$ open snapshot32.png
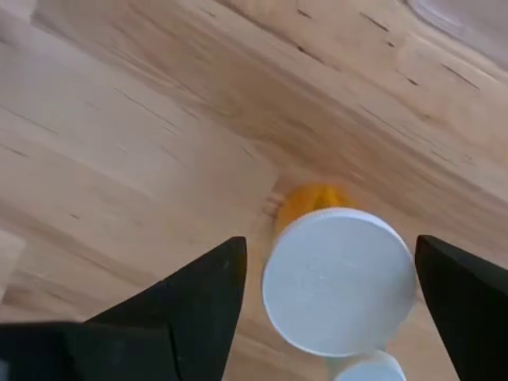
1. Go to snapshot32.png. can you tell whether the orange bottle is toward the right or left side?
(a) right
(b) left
a
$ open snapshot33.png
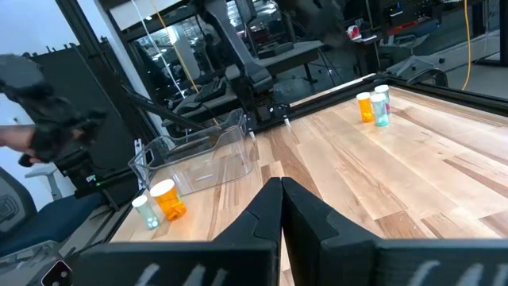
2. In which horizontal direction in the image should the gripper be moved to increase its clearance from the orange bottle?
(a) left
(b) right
b
